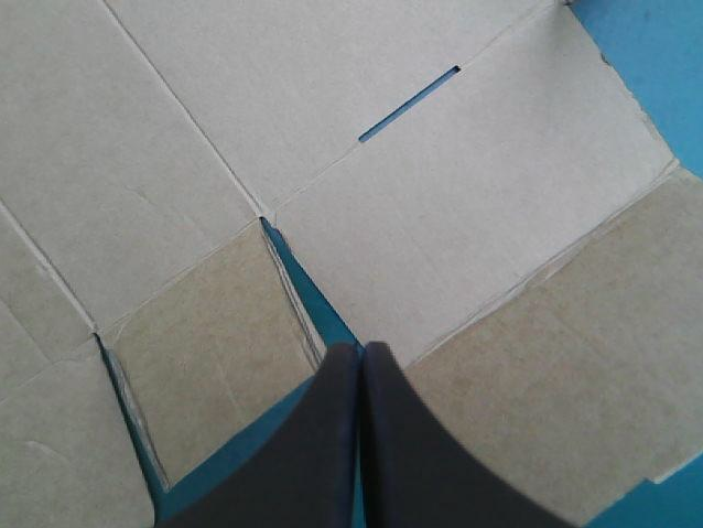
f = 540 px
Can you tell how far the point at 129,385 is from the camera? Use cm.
The depth is 26.8 cm.
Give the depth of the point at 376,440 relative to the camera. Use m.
The camera is 0.083 m from the point at 376,440.
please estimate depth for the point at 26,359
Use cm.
Roughly 26.9 cm from the viewpoint.
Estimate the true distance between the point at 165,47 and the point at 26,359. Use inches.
About 6.5 in.
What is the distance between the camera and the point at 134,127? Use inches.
10.3 in.
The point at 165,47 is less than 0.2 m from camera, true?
no
